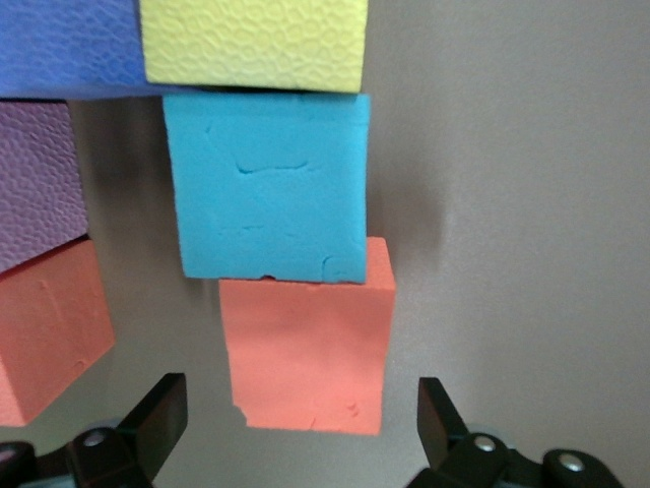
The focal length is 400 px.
- the pale yellow cube seen at 254,43 sideways correction: Left by 0.9 cm
- tool tip to the blue cube seen at 265,201: 8.8 cm
- jaws-to-orange cube seen at 307,346 translation: Right by 0.3 cm / up by 3.1 cm / back by 2.7 cm
- Cam view up-or-down from the gripper axis for the pale yellow cube seen at 254,43: Up
